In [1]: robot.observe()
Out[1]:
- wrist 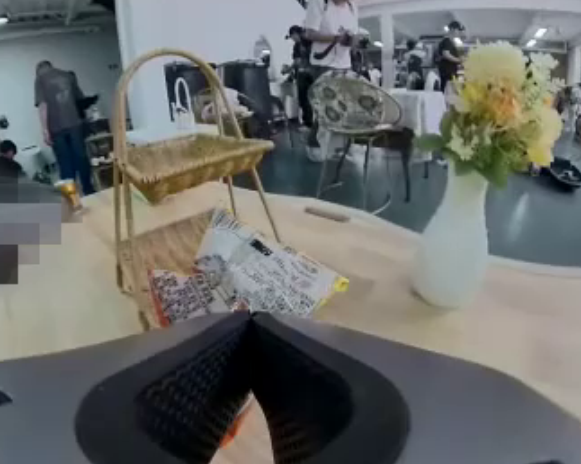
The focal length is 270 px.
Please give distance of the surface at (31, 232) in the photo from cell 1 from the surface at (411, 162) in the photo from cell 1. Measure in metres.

Approximately 1.74 metres

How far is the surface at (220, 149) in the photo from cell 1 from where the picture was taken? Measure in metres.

Approximately 0.36 metres

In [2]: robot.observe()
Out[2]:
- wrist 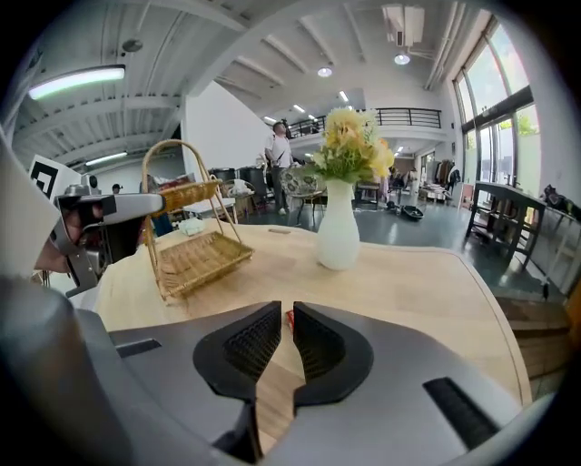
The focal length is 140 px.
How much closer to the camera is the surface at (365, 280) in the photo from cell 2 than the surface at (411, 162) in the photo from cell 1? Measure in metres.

1.30 metres

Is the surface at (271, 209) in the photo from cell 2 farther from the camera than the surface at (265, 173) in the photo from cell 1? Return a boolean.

True

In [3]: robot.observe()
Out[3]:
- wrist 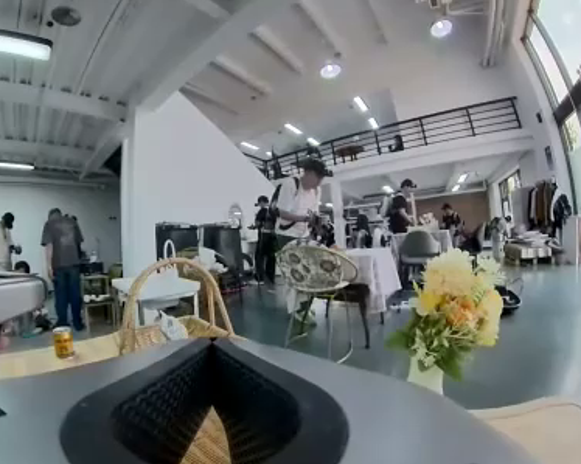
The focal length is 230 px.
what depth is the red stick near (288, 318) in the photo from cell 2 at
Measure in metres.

Approximately 0.19 metres

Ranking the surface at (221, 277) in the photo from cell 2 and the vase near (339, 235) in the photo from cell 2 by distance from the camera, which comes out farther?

The surface at (221, 277) in the photo from cell 2

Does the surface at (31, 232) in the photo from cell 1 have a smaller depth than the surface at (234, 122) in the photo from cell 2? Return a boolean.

True

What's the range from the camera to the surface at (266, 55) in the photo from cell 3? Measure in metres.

Approximately 5.37 metres

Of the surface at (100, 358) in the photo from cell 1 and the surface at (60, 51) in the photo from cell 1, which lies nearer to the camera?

The surface at (100, 358) in the photo from cell 1

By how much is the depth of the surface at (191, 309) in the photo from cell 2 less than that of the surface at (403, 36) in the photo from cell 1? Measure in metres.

4.82 metres

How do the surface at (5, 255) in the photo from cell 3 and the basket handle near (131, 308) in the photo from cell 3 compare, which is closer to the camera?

The basket handle near (131, 308) in the photo from cell 3

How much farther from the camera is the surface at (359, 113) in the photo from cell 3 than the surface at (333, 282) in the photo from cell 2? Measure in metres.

6.08 metres

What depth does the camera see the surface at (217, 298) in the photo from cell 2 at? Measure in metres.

Approximately 0.25 metres

